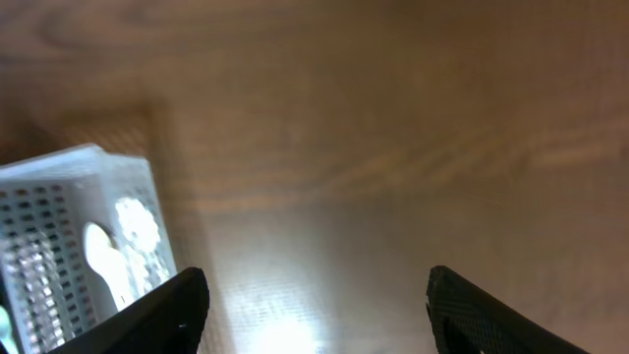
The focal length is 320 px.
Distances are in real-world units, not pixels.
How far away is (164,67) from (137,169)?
0.122 metres

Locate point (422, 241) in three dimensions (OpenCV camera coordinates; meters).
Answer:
(0.125, 0.074, 0.360)

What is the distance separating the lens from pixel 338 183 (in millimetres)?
362

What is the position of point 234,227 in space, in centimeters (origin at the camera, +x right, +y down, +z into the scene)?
(-9.0, 6.1, 37.1)

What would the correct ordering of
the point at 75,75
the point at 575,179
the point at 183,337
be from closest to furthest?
the point at 183,337, the point at 575,179, the point at 75,75

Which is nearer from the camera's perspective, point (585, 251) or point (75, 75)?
point (585, 251)

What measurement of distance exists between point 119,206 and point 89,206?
12.1 centimetres

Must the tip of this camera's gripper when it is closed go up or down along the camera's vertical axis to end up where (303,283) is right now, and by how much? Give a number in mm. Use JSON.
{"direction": "down", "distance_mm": 91}

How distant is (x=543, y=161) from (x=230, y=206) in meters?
0.355

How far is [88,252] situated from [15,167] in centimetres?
13.1

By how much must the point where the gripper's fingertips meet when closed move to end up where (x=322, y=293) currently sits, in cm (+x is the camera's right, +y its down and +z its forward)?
(1.3, 10.2, 27.5)

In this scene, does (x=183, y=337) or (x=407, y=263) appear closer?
(x=183, y=337)

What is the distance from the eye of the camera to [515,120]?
34.8cm

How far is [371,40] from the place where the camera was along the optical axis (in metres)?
0.352

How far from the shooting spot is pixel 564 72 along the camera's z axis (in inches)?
13.50

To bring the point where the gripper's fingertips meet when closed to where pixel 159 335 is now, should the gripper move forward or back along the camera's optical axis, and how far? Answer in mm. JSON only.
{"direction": "back", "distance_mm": 26}

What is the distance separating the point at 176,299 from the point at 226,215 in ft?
0.997

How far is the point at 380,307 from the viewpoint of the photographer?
0.366 m

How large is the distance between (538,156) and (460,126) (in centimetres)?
9.1

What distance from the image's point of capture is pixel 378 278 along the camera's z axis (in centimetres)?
36.5

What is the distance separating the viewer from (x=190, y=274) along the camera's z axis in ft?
0.281

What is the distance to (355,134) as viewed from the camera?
0.358 metres

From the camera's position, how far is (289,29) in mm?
356

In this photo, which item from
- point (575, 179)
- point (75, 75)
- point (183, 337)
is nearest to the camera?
point (183, 337)

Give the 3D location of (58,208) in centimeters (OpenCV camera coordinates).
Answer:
(-28.7, 3.8, 35.8)

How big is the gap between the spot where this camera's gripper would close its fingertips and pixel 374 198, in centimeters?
27.5
